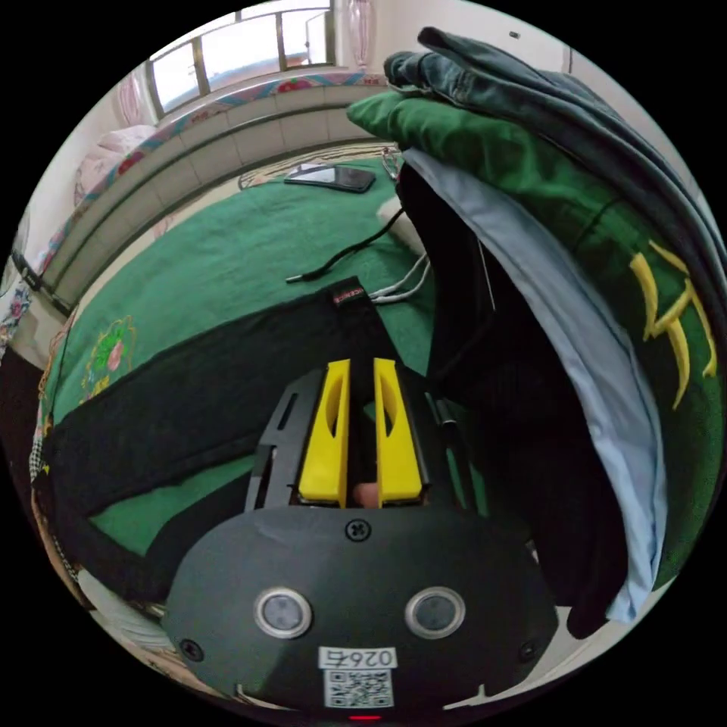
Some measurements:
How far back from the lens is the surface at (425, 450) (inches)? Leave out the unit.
2.8
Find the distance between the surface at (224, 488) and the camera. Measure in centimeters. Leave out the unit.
15.7
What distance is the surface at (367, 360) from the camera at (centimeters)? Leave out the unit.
20.7
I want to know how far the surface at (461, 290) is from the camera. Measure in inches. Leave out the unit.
5.6
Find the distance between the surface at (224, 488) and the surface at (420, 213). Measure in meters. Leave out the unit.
0.306
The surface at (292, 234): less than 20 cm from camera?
No.
